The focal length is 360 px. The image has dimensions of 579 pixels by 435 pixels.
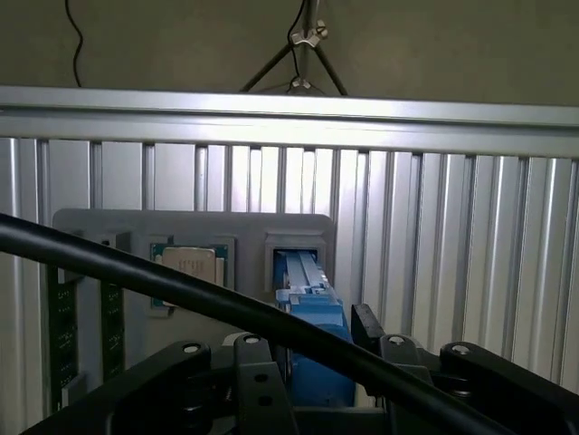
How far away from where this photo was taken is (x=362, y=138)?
26.3 cm

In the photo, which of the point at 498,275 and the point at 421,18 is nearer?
the point at 498,275

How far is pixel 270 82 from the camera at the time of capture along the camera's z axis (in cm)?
100.8

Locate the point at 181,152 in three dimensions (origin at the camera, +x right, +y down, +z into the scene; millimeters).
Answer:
(-80, -51, 263)

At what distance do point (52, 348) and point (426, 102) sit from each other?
314mm

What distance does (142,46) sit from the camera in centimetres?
108.1

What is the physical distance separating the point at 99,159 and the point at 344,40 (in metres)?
1.05

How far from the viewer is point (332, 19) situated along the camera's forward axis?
111.3 cm

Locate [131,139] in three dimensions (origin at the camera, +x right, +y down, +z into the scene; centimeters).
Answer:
(-11.6, -6.1, 26.2)

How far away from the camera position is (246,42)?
108.7 cm

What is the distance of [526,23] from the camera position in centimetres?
112.8

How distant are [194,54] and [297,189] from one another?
100.0 centimetres

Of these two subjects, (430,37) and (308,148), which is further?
(430,37)

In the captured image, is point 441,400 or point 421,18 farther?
point 421,18

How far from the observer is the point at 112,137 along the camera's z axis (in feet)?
0.86

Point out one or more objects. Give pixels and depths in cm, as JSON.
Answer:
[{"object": "disk", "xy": [318, 388], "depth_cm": 10.2}]

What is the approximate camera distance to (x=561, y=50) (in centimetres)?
113.1

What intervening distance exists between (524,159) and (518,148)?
1.1 cm
